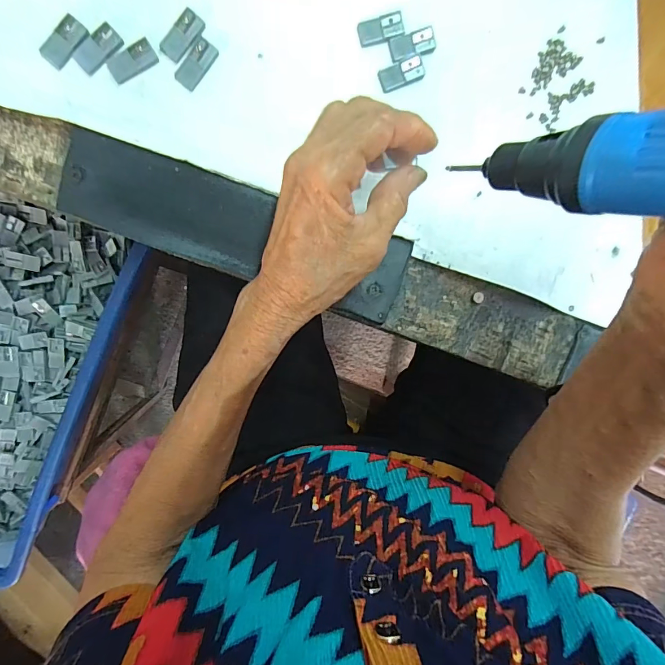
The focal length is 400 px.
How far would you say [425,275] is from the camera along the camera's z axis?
0.283 metres

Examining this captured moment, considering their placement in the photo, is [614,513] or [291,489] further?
[291,489]

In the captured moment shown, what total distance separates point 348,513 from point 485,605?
92mm

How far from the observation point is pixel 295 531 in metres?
0.241

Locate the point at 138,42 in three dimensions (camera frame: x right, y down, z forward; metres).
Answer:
(-0.115, -0.170, 0.238)

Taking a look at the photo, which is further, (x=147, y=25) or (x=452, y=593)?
(x=147, y=25)

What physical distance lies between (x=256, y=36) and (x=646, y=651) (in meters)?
0.372

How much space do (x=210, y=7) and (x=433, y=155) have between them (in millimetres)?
161

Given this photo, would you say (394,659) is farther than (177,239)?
No

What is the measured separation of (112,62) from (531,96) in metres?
0.265

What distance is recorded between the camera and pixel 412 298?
0.926 ft

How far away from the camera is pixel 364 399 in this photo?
1.716ft

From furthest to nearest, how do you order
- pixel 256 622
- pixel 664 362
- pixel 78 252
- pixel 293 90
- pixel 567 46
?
pixel 78 252
pixel 567 46
pixel 293 90
pixel 256 622
pixel 664 362

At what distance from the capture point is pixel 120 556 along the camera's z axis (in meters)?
0.222

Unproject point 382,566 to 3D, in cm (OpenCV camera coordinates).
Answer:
(2.9, 13.9, 22.9)

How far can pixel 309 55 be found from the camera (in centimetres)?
25.9

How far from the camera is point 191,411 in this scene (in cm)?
23.1

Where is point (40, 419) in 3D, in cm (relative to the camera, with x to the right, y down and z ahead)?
(-27.6, 8.3, 34.9)

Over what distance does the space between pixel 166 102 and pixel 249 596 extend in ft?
0.943

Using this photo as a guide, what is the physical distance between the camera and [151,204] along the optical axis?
0.767ft

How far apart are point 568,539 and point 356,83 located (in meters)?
0.308

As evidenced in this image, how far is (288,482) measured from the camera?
10.83 inches

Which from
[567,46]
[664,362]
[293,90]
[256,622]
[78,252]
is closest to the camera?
[664,362]
